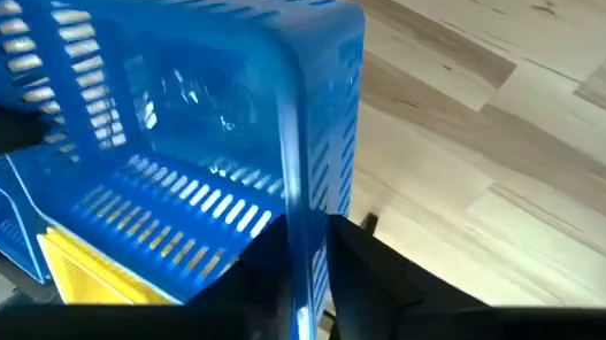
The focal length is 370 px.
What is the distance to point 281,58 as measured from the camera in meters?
0.068

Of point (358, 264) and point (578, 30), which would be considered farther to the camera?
point (578, 30)

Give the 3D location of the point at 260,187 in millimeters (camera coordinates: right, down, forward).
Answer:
(-23, 9, 197)

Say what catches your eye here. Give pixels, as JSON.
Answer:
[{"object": "blue basket", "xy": [313, 206]}]

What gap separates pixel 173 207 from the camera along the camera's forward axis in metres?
0.191

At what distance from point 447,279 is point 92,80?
15.20 inches

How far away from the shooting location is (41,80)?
0.554 ft

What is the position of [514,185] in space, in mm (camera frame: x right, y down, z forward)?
(179, 13, 324)

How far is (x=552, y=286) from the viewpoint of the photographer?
359 mm

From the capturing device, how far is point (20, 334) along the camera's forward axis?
3.3 centimetres

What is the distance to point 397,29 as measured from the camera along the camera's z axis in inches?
11.77

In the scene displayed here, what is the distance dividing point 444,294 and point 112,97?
0.641ft

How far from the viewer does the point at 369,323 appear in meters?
0.073

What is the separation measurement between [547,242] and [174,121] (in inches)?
12.98

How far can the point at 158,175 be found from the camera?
8.16 inches

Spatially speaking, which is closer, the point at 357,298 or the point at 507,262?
the point at 357,298

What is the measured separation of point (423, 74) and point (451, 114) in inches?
1.62

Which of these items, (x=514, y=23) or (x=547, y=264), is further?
(x=547, y=264)
